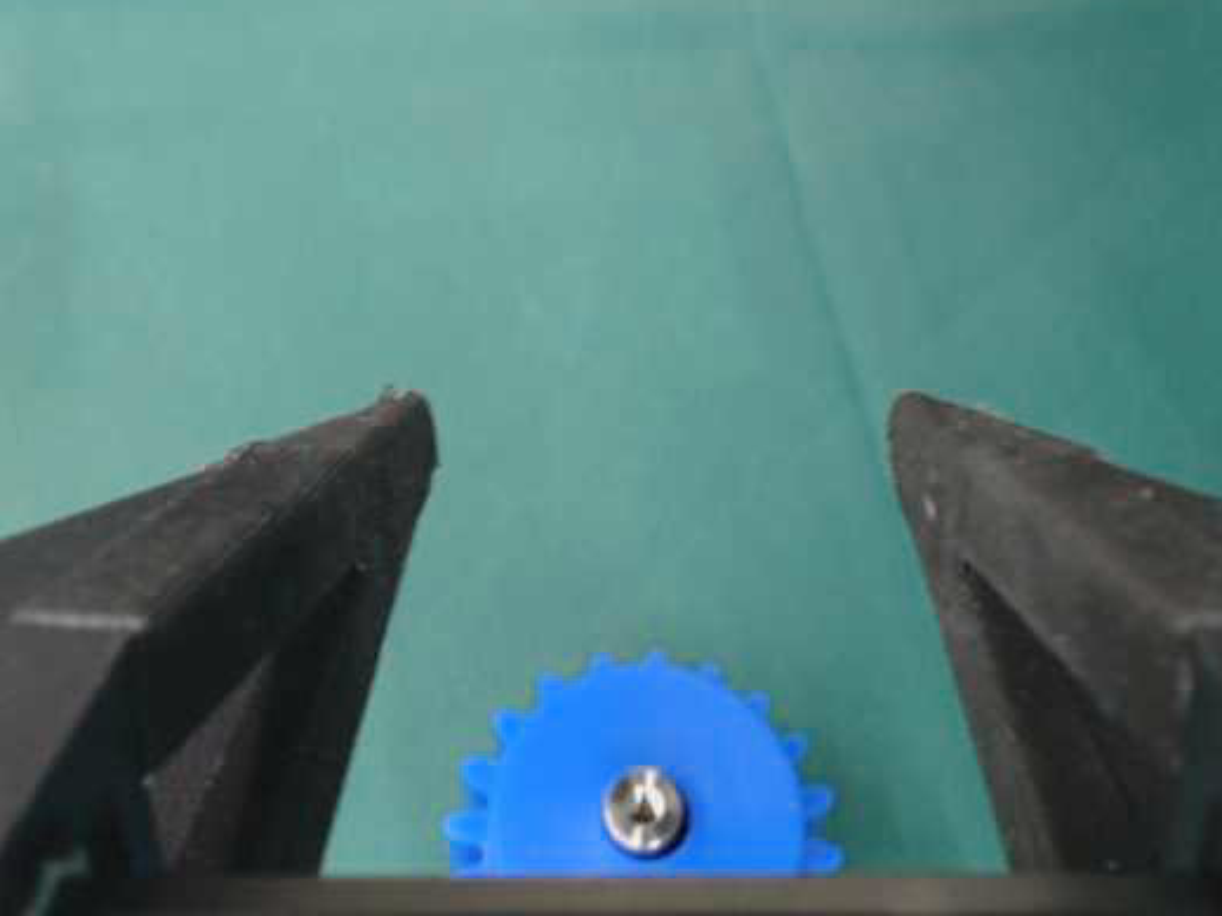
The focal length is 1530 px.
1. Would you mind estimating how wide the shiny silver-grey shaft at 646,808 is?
0.5 in
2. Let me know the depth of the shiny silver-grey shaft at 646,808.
9.2 in
